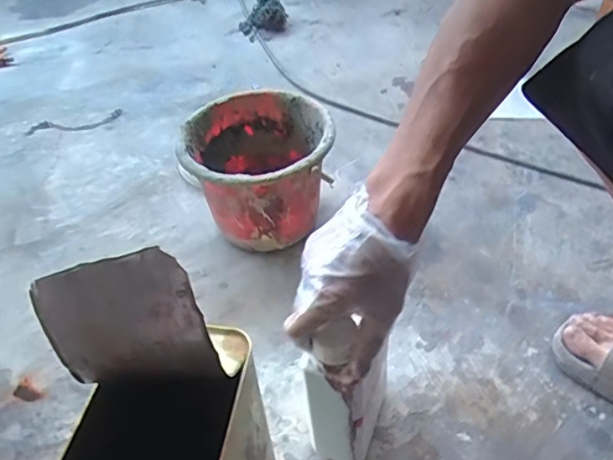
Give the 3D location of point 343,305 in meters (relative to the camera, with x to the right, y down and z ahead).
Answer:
(0.029, 0.060, 0.424)

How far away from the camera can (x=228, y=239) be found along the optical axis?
2.696 feet

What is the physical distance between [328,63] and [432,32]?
274 millimetres

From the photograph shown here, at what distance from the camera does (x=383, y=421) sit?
60.7 centimetres

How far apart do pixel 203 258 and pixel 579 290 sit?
52.8 cm

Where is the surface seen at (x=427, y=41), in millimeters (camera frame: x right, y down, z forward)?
(275, -430, 1226)

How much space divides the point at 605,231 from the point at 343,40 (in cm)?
73.2

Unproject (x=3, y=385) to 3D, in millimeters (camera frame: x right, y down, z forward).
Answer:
(-387, 199, 669)

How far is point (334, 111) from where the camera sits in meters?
1.046

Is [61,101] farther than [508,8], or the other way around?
[61,101]

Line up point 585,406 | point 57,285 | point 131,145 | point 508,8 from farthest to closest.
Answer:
point 131,145
point 585,406
point 508,8
point 57,285

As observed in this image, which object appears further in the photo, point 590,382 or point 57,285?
point 590,382

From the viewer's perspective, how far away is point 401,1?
1.328m

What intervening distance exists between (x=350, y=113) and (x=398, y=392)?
0.579m

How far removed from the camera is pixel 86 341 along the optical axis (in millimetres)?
337

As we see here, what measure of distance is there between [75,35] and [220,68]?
1.671 feet

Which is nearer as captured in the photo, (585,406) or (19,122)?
(585,406)

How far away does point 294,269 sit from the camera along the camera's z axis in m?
0.784

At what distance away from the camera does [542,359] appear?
656 mm

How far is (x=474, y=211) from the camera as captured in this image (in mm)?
837

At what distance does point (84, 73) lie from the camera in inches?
48.26

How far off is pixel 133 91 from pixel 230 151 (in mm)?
439

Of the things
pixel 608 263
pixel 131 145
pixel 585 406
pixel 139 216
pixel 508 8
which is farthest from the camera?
pixel 131 145
